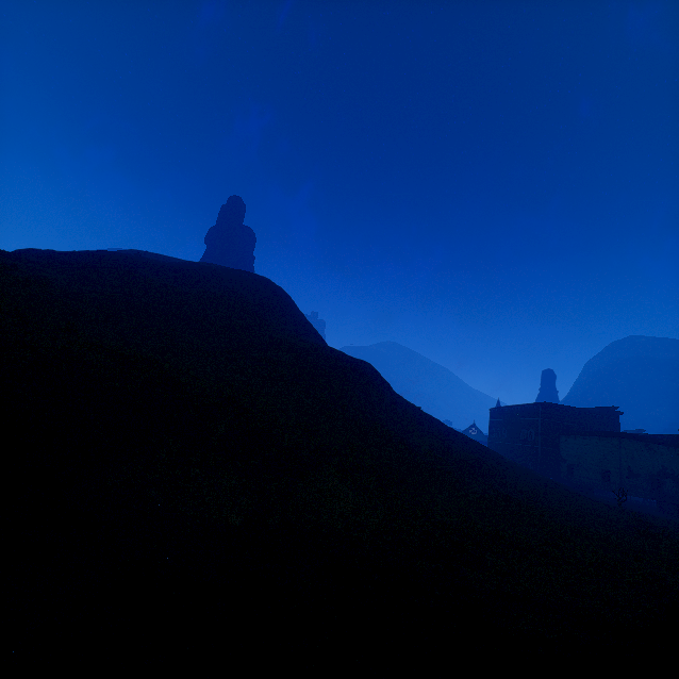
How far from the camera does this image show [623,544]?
15116mm

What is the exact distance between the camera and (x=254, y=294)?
43031 millimetres

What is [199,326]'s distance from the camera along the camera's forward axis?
28263 mm

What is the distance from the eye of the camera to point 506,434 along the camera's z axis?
58.9 metres

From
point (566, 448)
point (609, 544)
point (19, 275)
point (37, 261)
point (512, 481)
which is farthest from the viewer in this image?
point (566, 448)

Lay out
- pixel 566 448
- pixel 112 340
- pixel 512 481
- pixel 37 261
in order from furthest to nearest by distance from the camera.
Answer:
pixel 566 448, pixel 512 481, pixel 37 261, pixel 112 340

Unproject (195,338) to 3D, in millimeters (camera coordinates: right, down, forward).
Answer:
(-11208, -29, 26450)

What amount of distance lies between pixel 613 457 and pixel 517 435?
1655 cm

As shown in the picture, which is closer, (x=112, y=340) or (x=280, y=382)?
(x=112, y=340)

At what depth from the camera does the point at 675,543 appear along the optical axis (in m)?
16.8

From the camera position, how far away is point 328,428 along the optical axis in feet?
66.3

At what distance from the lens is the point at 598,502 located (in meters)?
30.8

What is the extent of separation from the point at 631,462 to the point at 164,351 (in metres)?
48.8

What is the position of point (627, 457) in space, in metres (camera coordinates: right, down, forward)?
(32.43, 13.27, 38.38)

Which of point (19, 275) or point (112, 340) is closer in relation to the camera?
point (112, 340)

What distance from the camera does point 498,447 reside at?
6078cm

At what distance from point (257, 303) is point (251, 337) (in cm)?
1085

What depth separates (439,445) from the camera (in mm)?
31998

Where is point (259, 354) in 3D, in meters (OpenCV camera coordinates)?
(-6.43, 1.24, 27.20)

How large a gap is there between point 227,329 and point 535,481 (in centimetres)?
3319

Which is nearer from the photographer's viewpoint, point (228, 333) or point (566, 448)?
point (228, 333)

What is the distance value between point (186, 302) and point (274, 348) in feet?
31.2

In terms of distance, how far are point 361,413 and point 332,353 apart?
8837 mm
